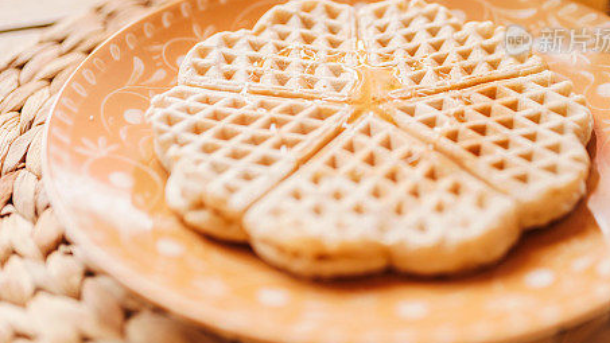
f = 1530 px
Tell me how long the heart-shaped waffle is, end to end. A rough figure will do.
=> about 6in
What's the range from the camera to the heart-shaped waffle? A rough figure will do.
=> about 22in
